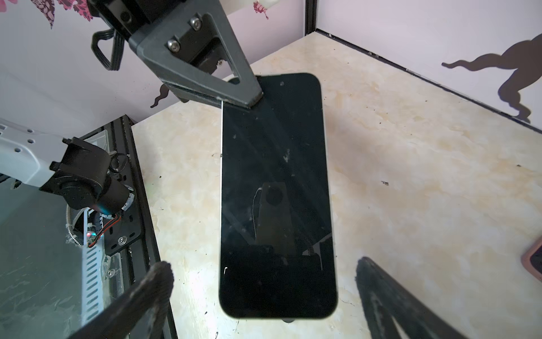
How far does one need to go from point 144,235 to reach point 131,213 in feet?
0.181

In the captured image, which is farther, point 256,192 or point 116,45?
point 116,45

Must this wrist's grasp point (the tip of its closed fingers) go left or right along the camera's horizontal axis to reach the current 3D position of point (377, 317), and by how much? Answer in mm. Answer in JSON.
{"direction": "right", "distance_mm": 49}

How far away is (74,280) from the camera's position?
33.5 centimetres

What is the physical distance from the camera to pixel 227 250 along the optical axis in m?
0.114

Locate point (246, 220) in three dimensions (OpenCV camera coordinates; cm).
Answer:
(-1.0, 3.4, 11.6)

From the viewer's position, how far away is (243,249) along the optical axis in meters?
0.113

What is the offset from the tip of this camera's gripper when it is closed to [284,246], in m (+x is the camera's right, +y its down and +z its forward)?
(0.014, -0.003, 0.018)

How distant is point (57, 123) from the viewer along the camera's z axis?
0.533 m

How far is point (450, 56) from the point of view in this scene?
0.448 m

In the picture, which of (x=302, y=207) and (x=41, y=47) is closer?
(x=302, y=207)

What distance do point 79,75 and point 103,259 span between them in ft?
1.474

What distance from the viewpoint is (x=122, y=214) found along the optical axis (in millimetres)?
386

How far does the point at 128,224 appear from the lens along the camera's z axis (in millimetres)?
371

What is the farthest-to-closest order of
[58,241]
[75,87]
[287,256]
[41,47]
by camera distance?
[75,87], [41,47], [58,241], [287,256]

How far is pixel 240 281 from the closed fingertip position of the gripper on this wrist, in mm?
25

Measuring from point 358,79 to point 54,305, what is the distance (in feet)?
2.542

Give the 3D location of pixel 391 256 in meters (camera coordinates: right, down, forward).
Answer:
(0.194, 0.134, 0.285)

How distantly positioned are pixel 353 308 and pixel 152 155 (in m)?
0.505

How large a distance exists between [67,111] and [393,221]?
0.822 m

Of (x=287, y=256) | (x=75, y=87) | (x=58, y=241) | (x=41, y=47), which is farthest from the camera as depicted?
(x=75, y=87)

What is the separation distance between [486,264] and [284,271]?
0.342 metres

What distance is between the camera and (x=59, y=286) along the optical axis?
333mm

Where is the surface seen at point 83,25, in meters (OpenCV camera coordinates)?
(-0.425, -0.299, 0.447)

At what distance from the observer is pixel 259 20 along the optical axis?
644 millimetres

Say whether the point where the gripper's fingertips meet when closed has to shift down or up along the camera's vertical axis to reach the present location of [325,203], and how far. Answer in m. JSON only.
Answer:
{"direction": "up", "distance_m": 0.026}

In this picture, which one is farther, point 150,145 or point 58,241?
point 150,145
